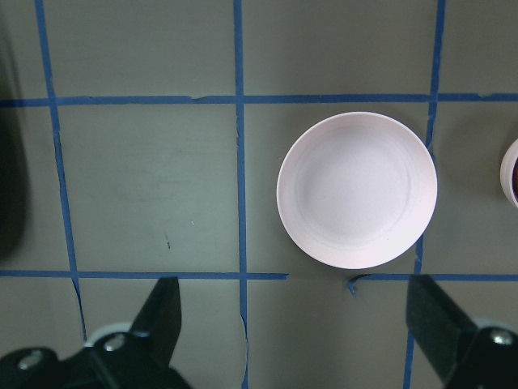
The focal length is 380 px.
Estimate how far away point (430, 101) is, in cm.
46.0
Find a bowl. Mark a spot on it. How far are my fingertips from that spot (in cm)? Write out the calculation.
Where the fingertips would meet: at (292, 285), depth: about 15.9 cm
Bowl: at (357, 181), depth: about 48.2 cm
Ahead = object depth - fingertip depth = 48.2 - 15.9 = 32.3 cm
Right of the fingertips: about 10.5 cm
Down from the fingertips: about -5.3 cm
Distance = sqrt(ahead^2 + right^2 + down^2) = sqrt(32.3^2 + 10.5^2 + (-5.3)^2) = 34.4 cm
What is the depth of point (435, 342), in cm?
12.0
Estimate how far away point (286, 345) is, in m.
0.544
